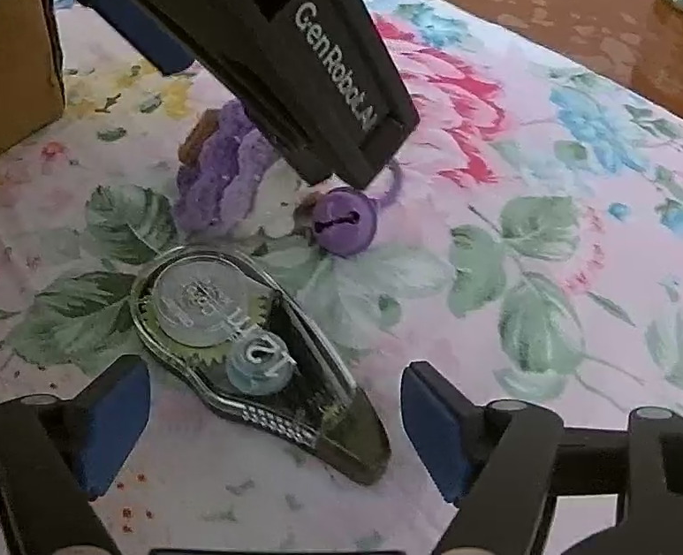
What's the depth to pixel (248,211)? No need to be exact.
8 inches
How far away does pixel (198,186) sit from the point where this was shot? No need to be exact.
7 inches
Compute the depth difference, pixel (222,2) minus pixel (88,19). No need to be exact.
-8 inches
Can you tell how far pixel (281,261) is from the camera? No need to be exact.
8 inches
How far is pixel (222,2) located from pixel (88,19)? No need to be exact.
10 inches
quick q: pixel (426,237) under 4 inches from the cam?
Nope
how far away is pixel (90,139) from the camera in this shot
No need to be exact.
9 inches
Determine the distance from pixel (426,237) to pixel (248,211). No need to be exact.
2 inches
